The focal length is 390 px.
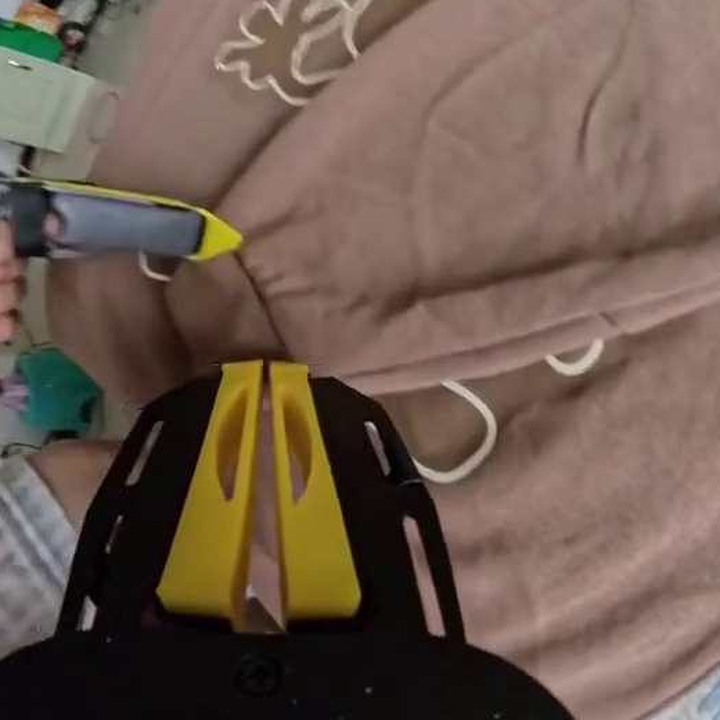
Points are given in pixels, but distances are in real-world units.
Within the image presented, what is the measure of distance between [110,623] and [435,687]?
2.03 inches

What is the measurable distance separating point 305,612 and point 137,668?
0.028m

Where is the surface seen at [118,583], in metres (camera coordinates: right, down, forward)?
(-0.040, 0.039, 0.051)

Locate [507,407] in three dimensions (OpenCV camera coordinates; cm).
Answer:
(6.0, 1.8, 15.3)

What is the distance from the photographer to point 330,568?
63mm

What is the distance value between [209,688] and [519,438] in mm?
138

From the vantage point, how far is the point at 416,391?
16.5cm

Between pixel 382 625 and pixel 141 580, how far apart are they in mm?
42

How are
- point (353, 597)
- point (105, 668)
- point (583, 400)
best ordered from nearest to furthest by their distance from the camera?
1. point (105, 668)
2. point (353, 597)
3. point (583, 400)

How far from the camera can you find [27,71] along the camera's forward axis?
3.212 feet

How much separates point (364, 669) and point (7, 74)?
209.1 centimetres

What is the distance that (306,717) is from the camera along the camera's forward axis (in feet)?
0.122

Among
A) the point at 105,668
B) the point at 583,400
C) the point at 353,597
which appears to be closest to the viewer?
the point at 105,668

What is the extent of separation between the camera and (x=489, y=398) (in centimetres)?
15.5

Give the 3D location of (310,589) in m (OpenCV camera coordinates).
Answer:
(-0.007, 0.039, 0.059)

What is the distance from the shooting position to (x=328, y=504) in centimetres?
7.4

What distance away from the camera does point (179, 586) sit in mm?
54

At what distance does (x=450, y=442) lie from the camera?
160 millimetres

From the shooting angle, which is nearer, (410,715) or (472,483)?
(410,715)

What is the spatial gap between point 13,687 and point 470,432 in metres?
0.160

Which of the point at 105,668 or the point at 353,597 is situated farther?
the point at 353,597

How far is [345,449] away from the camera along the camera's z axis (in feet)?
0.289

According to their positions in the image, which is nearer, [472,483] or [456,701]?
[456,701]
